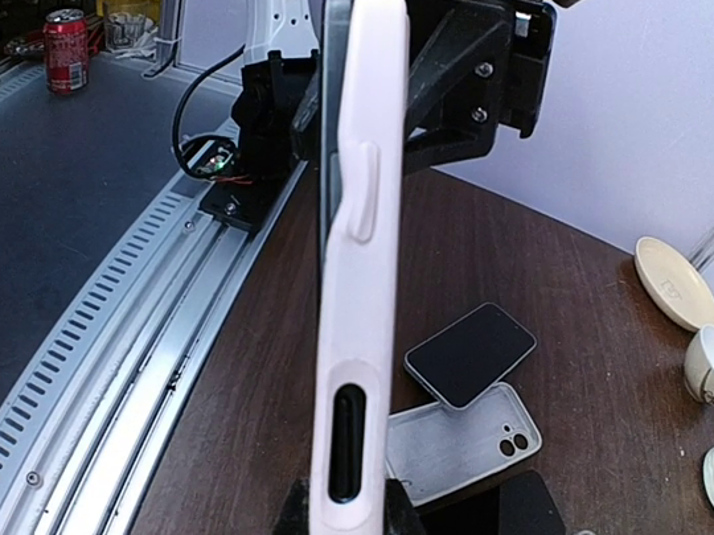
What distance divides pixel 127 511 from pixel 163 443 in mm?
58

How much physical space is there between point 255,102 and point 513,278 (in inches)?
13.79

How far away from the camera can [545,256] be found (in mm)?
566

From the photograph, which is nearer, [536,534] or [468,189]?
[536,534]

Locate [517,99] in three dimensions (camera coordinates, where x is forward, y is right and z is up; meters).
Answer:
(0.179, 0.071, 0.073)

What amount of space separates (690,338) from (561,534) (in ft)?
1.446

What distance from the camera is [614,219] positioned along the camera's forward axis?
691 millimetres

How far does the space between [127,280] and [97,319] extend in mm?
48

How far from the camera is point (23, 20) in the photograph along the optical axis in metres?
2.020

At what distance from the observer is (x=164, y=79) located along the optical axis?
60.2 cm

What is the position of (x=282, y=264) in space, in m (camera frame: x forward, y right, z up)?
(0.427, -0.072, 0.002)

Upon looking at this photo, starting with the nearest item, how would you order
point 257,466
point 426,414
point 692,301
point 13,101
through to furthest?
1. point 257,466
2. point 426,414
3. point 13,101
4. point 692,301

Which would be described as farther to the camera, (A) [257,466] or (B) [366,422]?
(A) [257,466]

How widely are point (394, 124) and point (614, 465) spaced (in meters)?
0.449

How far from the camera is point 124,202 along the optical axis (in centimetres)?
41.8

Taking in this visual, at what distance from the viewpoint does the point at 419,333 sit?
0.419m

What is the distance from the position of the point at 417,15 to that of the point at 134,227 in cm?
34.8

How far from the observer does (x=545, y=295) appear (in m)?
0.513

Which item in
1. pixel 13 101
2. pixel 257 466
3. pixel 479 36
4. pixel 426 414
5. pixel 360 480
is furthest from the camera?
pixel 13 101

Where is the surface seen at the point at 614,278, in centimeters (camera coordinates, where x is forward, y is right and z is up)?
(59.0, 38.0, -1.6)

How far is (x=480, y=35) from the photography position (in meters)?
0.137

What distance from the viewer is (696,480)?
379 mm

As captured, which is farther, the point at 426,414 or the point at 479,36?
the point at 426,414
